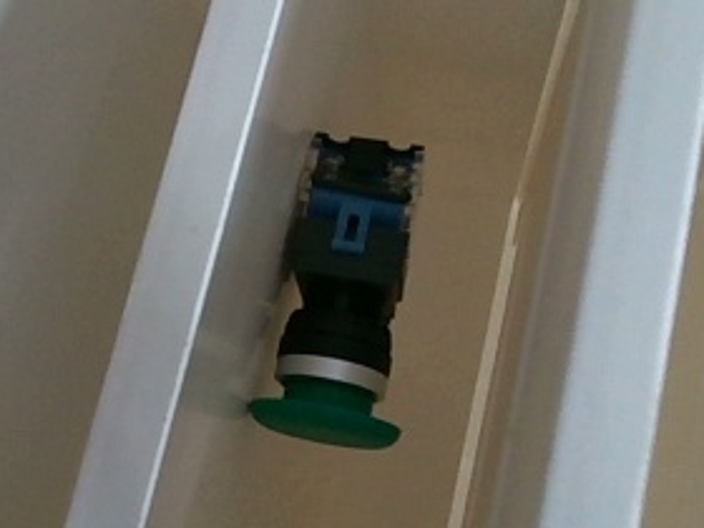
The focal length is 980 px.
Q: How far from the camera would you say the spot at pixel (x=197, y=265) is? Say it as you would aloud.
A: Fifteen centimetres.
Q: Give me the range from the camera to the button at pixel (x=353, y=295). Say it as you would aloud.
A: Twenty-six centimetres.
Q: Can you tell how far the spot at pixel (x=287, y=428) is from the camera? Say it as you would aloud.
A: Twenty-five centimetres.
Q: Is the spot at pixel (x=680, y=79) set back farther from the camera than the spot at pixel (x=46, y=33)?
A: No.
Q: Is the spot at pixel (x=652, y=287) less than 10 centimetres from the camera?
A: No.
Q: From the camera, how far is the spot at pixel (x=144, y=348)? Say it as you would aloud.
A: Fifteen centimetres.
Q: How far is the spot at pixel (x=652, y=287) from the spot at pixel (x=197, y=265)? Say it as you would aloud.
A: Seven centimetres.
